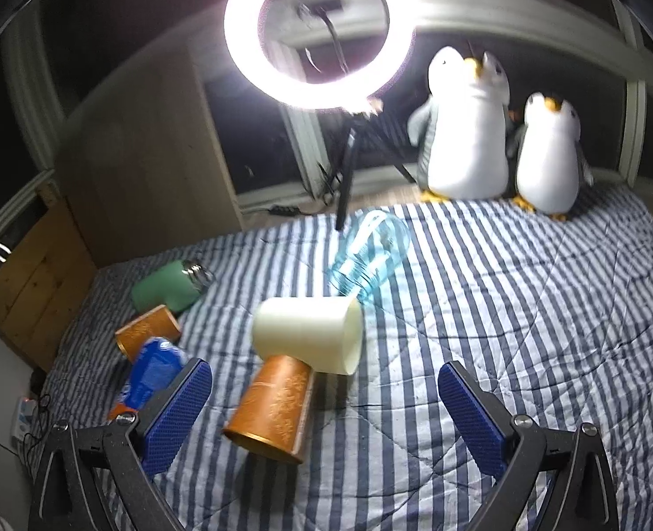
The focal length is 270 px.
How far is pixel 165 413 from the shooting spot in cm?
6.8

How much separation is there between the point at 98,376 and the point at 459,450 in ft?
1.764

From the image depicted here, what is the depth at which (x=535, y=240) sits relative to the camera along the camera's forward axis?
1.051 feet

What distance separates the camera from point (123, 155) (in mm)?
440

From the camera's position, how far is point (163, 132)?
1.359ft

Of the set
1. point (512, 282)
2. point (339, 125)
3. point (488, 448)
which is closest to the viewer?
point (488, 448)

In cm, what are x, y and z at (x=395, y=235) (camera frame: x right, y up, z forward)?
(8.2, 3.6, 31.4)

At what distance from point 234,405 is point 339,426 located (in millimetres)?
119

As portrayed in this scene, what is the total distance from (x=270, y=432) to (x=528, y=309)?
0.299 meters

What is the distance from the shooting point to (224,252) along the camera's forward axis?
0.478 metres

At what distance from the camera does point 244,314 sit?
0.355 metres

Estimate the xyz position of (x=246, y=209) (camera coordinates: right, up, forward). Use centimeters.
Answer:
(-18.8, 13.5, 61.9)

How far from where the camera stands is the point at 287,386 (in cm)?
21.4

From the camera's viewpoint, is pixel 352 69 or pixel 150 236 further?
pixel 150 236

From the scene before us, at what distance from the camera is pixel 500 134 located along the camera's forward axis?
354 mm

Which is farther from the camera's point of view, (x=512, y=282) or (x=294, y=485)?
(x=512, y=282)

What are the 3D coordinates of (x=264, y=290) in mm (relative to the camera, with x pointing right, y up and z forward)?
(-88, -35, 382)

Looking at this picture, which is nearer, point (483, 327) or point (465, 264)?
point (483, 327)

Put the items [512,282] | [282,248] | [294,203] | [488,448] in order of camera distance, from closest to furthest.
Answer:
[488,448] < [512,282] < [282,248] < [294,203]

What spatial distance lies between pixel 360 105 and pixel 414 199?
0.664 feet

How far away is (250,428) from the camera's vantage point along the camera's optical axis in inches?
6.83

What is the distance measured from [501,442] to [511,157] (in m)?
0.497

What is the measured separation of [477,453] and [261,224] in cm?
54.2
